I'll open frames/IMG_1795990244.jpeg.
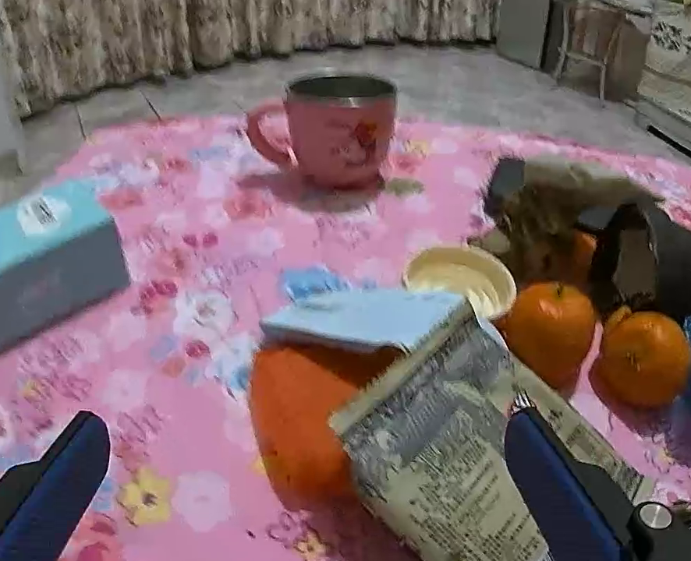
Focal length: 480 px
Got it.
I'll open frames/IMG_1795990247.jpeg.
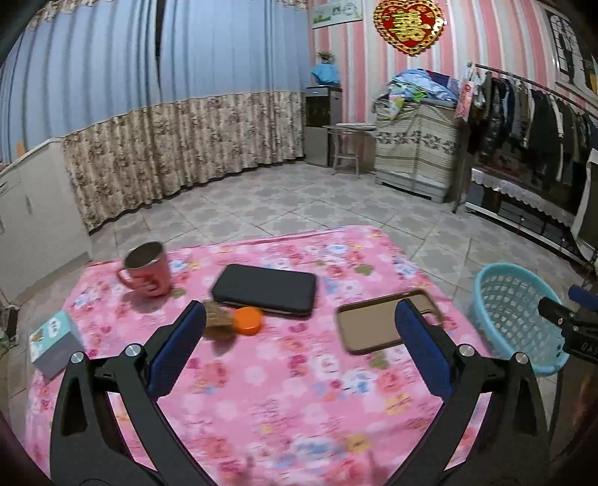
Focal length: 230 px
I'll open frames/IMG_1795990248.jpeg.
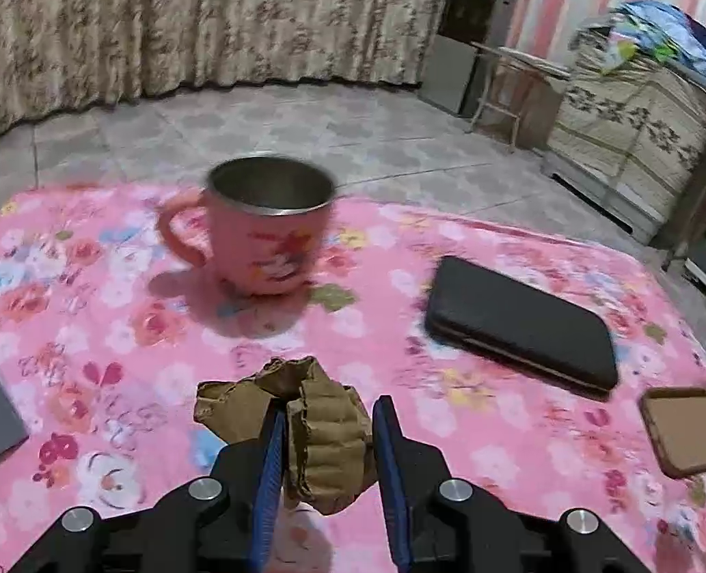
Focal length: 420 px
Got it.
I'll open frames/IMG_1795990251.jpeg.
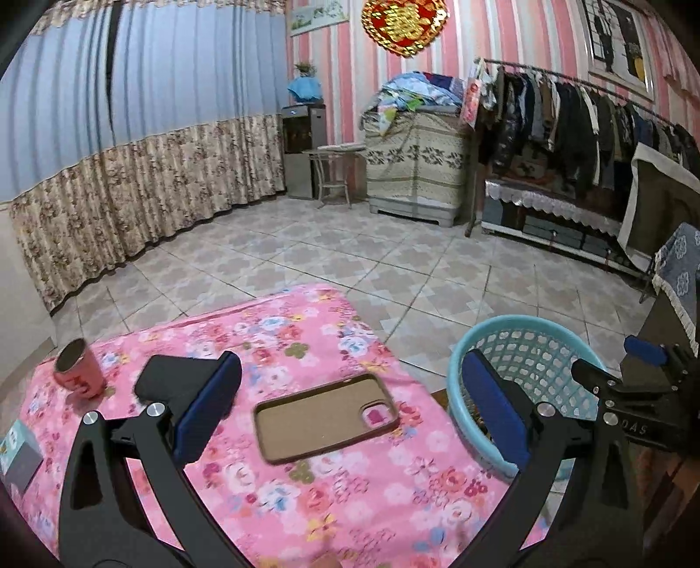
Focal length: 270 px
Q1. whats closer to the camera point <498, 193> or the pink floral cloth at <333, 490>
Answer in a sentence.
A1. The pink floral cloth at <333, 490> sits closer.

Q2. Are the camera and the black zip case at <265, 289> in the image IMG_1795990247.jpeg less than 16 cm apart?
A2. no

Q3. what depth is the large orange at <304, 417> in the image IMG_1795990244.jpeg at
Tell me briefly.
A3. 17.4 cm, roughly.

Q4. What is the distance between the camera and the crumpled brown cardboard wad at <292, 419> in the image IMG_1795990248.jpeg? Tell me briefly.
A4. Maybe 10.3 cm.

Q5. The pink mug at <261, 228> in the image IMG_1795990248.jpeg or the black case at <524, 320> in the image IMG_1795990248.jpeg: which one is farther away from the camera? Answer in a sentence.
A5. The black case is the farther one.

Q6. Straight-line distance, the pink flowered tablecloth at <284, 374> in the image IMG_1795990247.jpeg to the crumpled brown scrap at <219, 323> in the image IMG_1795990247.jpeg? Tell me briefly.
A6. Just about 9.2 cm.

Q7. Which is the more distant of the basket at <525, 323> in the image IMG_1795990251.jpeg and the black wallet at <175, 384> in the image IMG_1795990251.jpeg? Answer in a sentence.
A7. The basket is more distant.

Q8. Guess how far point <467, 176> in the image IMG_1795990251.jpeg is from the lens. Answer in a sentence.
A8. The depth is 185.0 cm.

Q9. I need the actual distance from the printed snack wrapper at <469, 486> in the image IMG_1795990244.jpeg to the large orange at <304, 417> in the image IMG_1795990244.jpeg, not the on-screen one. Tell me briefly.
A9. About 6.6 cm, straight-line.

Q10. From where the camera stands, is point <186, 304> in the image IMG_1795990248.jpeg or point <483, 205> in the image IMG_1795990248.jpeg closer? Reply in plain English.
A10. Point <186, 304> in the image IMG_1795990248.jpeg, by the look of it.

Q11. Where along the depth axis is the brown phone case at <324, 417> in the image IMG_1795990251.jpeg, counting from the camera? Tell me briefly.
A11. Estimated at 25.5 cm.

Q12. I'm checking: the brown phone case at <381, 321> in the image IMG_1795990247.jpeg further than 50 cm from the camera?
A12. no

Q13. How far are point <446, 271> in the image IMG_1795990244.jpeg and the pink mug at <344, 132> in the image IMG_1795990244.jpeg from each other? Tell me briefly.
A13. Approximately 11.4 cm.

